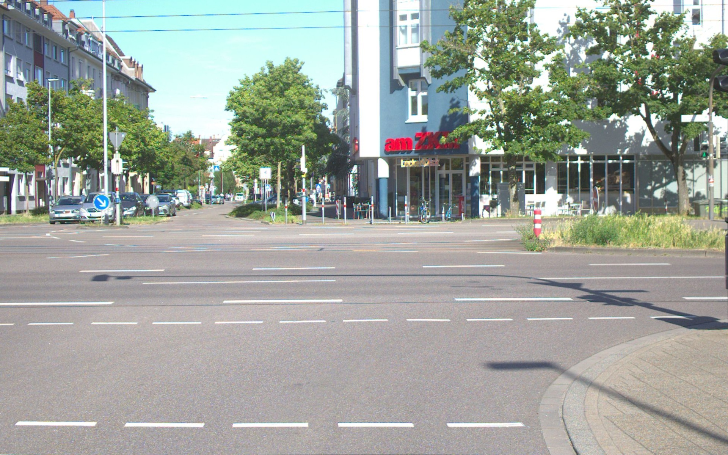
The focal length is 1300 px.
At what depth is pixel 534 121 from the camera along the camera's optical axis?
166ft

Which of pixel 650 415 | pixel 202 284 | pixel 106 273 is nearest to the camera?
pixel 650 415

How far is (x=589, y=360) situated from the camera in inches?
458

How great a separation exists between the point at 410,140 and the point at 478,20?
11992 mm

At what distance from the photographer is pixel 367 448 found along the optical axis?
26.1 ft

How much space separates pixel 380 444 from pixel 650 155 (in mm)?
55852

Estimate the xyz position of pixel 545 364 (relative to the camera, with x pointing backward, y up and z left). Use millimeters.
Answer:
(-11476, -1245, -1619)

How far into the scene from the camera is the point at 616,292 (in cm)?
1802

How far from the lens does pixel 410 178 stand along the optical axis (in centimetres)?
6486

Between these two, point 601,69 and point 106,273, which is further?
point 601,69

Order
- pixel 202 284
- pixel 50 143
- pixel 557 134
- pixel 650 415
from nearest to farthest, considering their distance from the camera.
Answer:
pixel 650 415 < pixel 202 284 < pixel 557 134 < pixel 50 143

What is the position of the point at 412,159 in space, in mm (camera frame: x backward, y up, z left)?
(-62407, 3010, -2451)

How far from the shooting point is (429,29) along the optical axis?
6079 cm

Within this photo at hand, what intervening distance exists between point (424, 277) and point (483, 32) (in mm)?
31225

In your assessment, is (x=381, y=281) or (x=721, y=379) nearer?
(x=721, y=379)

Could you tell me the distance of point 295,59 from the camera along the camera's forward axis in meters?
76.9

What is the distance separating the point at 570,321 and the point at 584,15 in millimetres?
49195

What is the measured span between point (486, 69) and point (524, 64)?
206 cm

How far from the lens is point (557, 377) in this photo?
1071cm

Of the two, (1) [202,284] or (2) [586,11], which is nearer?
(1) [202,284]

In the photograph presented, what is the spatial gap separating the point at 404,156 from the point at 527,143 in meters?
14.5

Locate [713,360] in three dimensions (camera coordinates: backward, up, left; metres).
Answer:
(-11.26, -1.19, -3.05)

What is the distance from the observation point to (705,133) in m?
53.6
